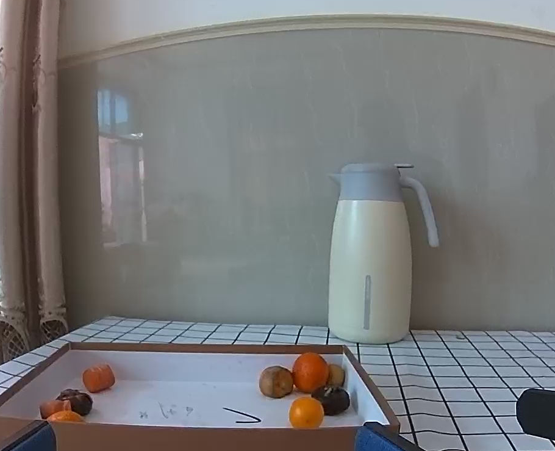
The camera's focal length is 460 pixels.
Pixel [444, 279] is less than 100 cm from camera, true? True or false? True.
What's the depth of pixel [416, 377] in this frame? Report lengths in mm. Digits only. 541
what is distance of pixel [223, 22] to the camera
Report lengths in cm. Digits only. 85.5
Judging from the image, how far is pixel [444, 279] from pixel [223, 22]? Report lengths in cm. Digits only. 64.4
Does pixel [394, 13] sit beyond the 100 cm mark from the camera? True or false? False.
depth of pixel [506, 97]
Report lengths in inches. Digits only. 30.5
